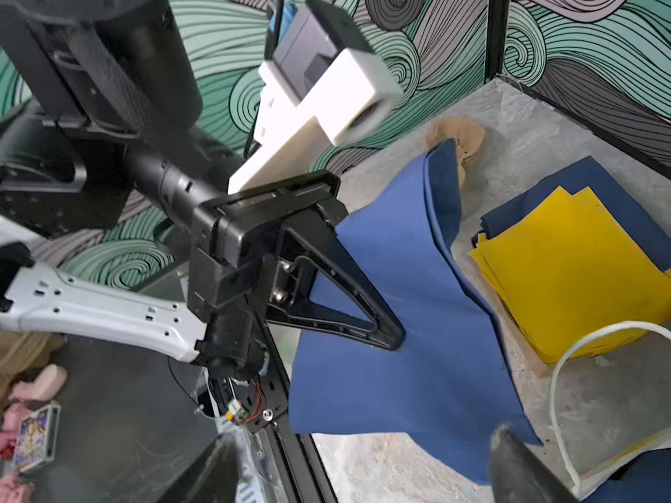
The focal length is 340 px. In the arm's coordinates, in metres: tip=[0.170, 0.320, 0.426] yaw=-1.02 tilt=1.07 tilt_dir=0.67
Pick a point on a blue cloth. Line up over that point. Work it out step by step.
Blue cloth: pixel (435, 390)
Going straight down, the gripper lands at: (429, 490)
Error right in the picture ~ 0.023 m
Error up in the picture ~ 0.032 m
Picture right, in the arm's axes = (cos(yaw), sin(yaw)) = (cos(-1.02), sin(-1.02)) = (0.523, -0.852)
Picture up, in the arm's axes = (-sin(yaw), cos(yaw)) = (0.852, 0.523)
Move = error right * picture right + error up * picture up = 0.023 * (0.523, -0.852) + 0.032 * (0.852, 0.523) = (0.039, -0.003) m
New position = tip + move = (0.170, 0.320) + (0.039, -0.003) = (0.209, 0.317) m
Distance to move = sqrt(0.039**2 + (-0.003)**2) = 0.039 m
Lined up before the move (within 0.02 m)? 0.039 >= 0.02, so no
